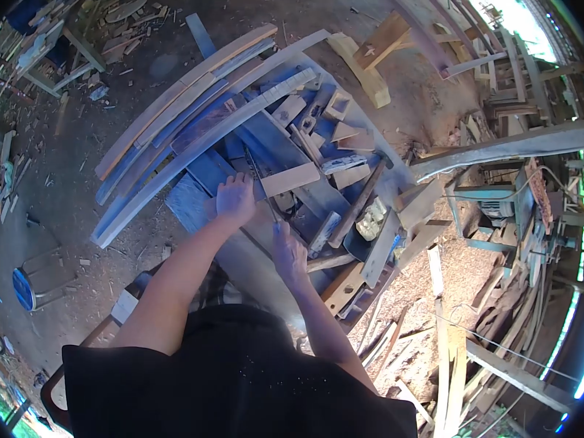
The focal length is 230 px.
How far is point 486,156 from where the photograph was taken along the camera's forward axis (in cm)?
76.0

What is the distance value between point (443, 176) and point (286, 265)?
5.435ft

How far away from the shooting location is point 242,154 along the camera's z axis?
1.976ft

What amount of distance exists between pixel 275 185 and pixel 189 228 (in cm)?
27.2

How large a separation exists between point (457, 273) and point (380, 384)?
3.905 feet

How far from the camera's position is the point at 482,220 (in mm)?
1496

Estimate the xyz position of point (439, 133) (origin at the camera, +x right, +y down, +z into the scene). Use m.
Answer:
(1.273, -0.738, 1.531)

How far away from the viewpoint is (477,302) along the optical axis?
172.7 cm

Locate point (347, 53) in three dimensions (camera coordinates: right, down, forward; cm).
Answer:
(38.6, -112.0, 118.7)

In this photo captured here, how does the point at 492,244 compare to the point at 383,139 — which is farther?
the point at 492,244

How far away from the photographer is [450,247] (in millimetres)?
1528

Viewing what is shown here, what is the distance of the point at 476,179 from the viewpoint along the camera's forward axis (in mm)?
1533

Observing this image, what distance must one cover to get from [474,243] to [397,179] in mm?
1449

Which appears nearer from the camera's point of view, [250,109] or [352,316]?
[250,109]

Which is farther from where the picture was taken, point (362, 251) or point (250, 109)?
point (362, 251)

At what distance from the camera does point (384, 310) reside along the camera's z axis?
1477mm

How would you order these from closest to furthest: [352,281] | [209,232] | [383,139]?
[209,232], [352,281], [383,139]

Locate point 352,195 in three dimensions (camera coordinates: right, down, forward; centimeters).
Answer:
(18.8, -7.2, 68.3)

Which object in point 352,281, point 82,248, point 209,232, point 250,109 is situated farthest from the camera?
point 82,248

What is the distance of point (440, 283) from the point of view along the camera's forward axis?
155.3cm

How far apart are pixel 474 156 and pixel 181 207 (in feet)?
4.314

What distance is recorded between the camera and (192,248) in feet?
1.063

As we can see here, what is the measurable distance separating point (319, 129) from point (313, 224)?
29.4cm
